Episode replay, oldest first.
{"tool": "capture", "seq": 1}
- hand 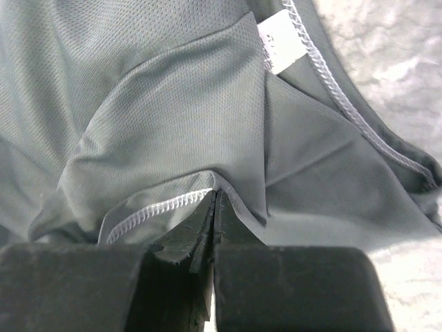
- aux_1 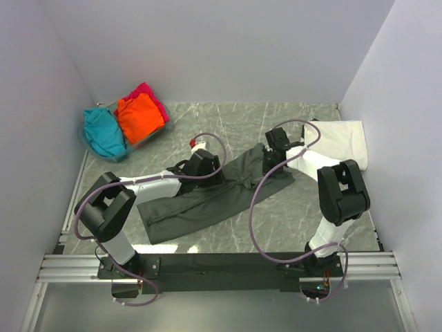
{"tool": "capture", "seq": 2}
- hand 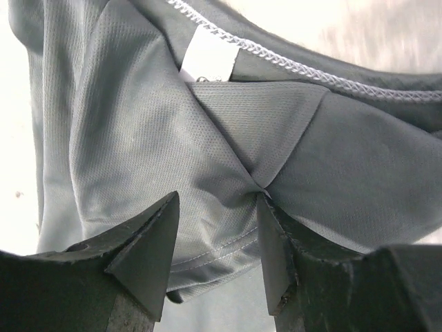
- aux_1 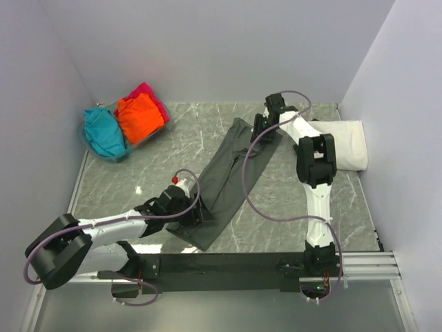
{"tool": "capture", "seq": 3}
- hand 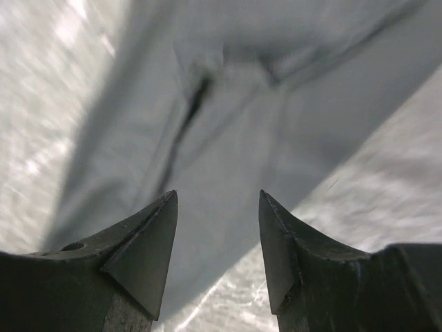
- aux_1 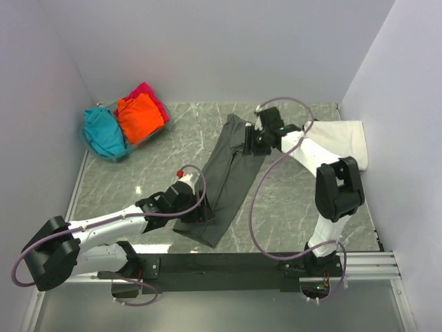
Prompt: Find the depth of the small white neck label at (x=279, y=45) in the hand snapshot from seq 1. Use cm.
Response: 12.0

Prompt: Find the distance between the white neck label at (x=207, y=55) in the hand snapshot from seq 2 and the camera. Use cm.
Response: 12.4

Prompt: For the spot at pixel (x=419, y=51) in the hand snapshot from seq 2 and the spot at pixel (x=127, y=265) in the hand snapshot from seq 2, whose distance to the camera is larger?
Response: spot at pixel (x=419, y=51) in the hand snapshot from seq 2

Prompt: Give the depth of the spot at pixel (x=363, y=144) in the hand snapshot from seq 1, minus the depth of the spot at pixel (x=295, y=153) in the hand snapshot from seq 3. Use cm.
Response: -8.9

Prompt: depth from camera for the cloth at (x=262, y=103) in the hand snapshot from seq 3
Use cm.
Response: 21.5

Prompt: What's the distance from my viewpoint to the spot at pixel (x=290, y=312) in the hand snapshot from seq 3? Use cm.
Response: 7.6

